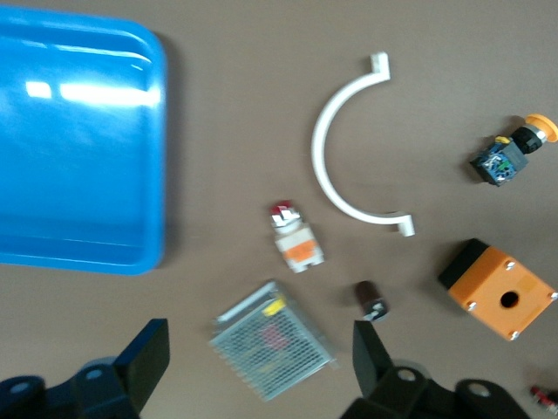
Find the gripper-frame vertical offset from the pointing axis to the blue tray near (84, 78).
You'd move 18.7 cm up.
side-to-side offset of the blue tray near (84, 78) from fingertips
Probably 19.8 cm left.
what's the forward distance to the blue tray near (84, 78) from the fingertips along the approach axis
Estimated 20.5 cm.
